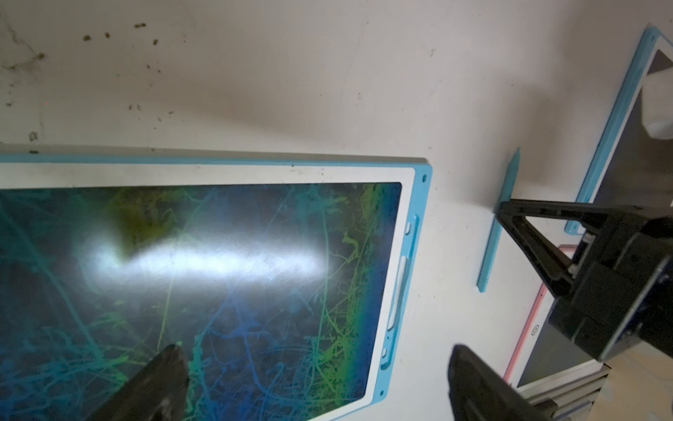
In this picture, how far from the camera is pixel 558,108?
0.246 m
What's nearer the camera in this picture, the stylus at 498,226 or pixel 294,154?
Pixel 294,154
From this vantage point, how far off is the blue-framed writing tablet at 218,253?
0.143 m
How far is pixel 641,273 from where the picture was taken?
0.161 m
For this image, determine the depth of pixel 173,198.
0.125 m
Estimate the camera's range to pixel 245,80.
0.126 m
How far into the scene is pixel 250,144, counting from the camera?
0.136 m
